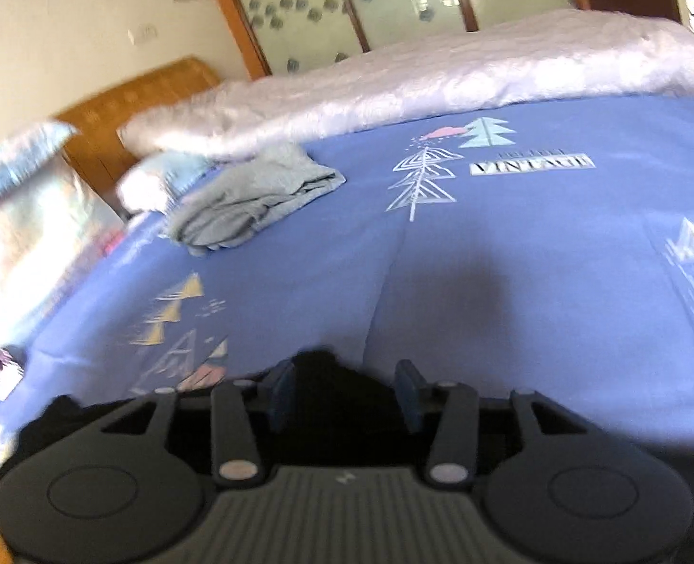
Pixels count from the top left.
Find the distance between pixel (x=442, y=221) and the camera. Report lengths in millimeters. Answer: Depth: 363 millimeters.
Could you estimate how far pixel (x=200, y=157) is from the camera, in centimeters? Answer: That's 96.1 centimeters.
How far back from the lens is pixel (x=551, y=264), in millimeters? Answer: It's roughly 260 millimeters from the lens.
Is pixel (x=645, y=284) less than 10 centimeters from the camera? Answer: no
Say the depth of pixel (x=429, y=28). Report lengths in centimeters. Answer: Roughly 161.1 centimeters.
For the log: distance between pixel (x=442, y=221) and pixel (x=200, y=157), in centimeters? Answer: I'd say 86.4 centimeters.
